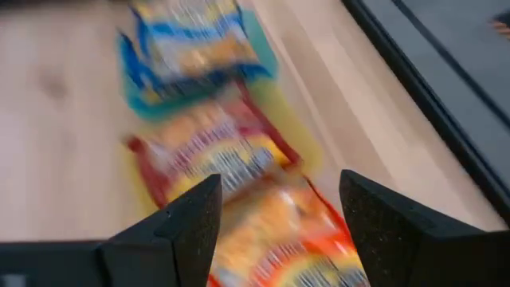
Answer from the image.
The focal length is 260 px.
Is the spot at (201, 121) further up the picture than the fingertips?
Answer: yes
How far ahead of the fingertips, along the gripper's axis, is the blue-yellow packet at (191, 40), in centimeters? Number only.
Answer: 20
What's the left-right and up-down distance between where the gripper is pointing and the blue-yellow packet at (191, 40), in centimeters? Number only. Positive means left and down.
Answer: (8, -6)
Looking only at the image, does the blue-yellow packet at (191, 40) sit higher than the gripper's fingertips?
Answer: yes
